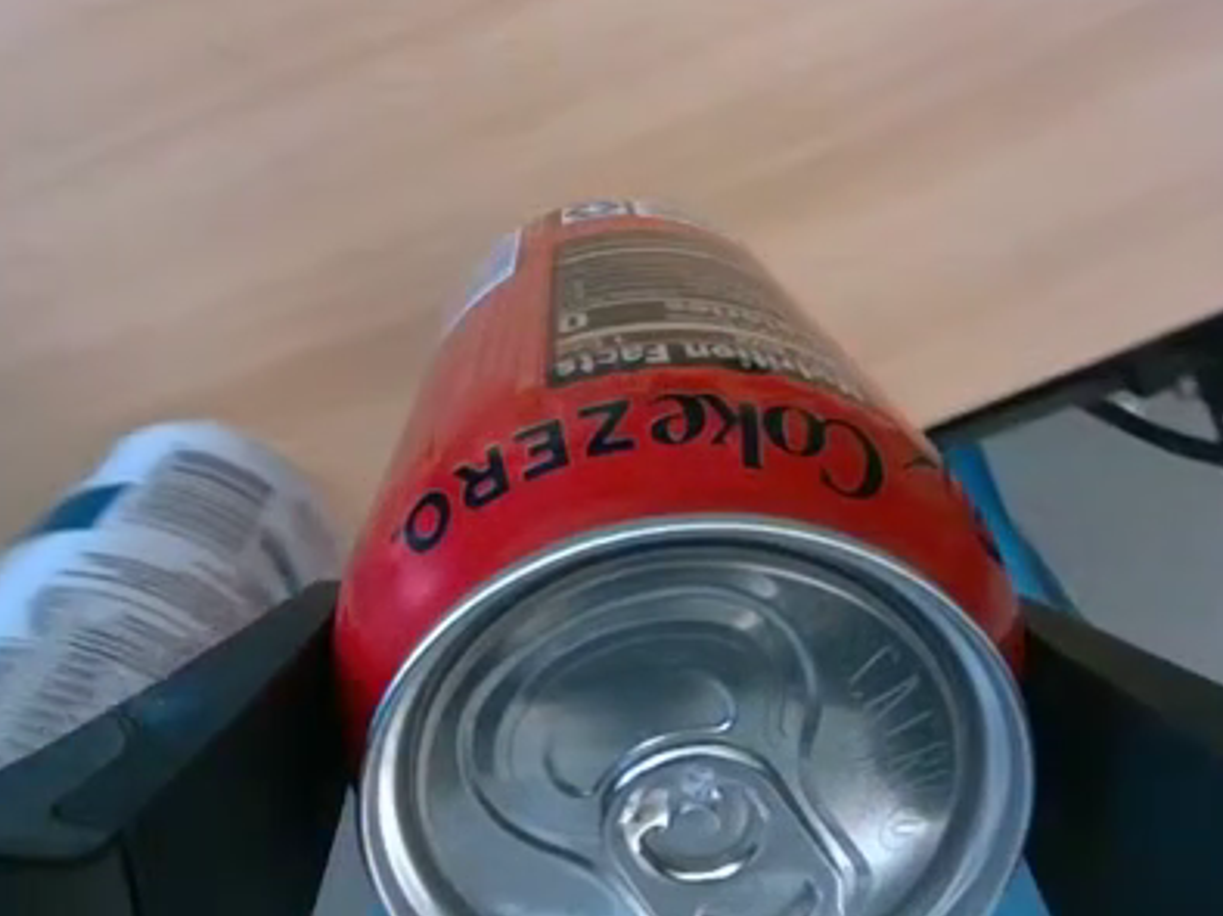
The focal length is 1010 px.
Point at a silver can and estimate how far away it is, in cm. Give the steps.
Pixel: (699, 784)
Edges: (367, 759), (1028, 759)
Apparent size = 1028 - 367 = 661 px
True size ~ 5.6 cm
Distance = focal length * true size / apparent size = 1010 * 5.6 / 661 = 8.6 cm
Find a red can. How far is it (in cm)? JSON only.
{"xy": [644, 395], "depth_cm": 8.5}
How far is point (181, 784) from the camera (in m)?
0.065
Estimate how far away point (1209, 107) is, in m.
0.192
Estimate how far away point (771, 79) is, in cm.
18.3
